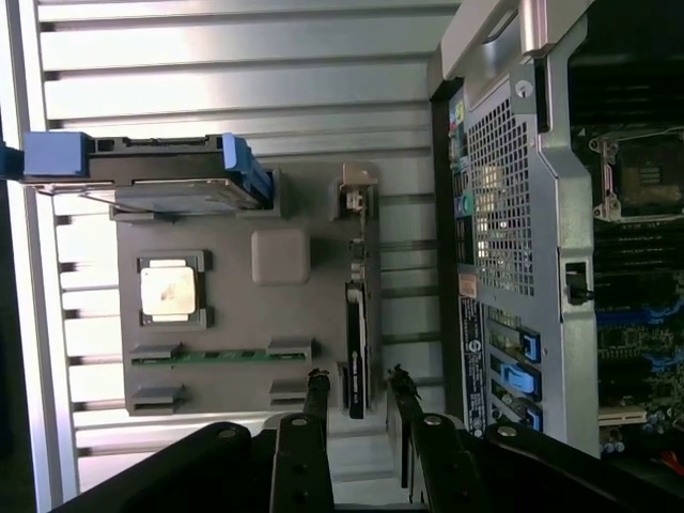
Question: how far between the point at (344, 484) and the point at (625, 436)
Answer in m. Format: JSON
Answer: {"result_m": 0.242}

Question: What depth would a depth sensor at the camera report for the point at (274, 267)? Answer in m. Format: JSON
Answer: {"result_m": 0.213}

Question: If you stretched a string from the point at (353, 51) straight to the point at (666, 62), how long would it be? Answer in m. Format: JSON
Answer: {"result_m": 0.255}

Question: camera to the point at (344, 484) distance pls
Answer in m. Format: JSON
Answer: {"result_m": 0.370}

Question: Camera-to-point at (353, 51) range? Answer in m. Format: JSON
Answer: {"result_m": 0.354}

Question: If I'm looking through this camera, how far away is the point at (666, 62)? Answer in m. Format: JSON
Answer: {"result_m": 0.339}

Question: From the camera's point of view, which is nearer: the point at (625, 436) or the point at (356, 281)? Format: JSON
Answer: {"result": "point at (356, 281)"}

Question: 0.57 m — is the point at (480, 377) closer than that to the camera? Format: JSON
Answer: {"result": true}

